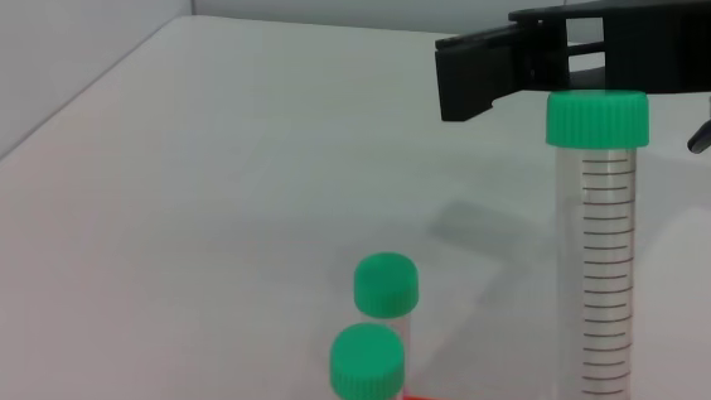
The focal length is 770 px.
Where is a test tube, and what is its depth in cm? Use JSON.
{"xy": [368, 362], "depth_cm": 20.7}
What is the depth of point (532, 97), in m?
0.644
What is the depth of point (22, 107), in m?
0.533
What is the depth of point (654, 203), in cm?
50.5
